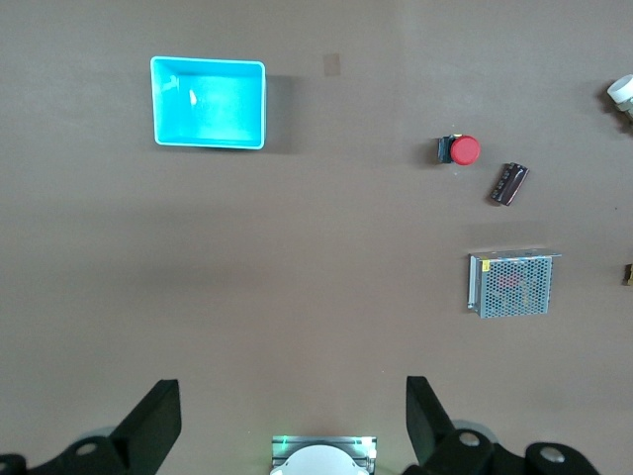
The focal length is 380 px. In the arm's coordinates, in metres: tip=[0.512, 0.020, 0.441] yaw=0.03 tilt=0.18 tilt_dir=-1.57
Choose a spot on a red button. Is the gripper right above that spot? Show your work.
Red button: at (463, 149)
Where the gripper would land: (314, 203)
Offset right in the image ≈ 0.200 m
Offset up in the image ≈ 0.082 m
Image right, in the arm's axes = (cos(yaw), sin(yaw)) = (cos(0.03), sin(0.03)) = (1.000, 0.030)
Image up, in the arm's axes = (-sin(yaw), cos(yaw)) = (-0.030, 1.000)
Move = offset right × image right + offset up × image up = 0.200 × (1.000, 0.030) + 0.082 × (-0.030, 1.000) = (0.198, 0.088) m
Target = tip + move = (0.512, 0.020) + (0.198, 0.088) = (0.710, 0.108) m
Length of the move = √(0.198² + 0.088²) = 0.217 m
Lined up (within 0.02 m)? 0.217 ≥ 0.02, so no
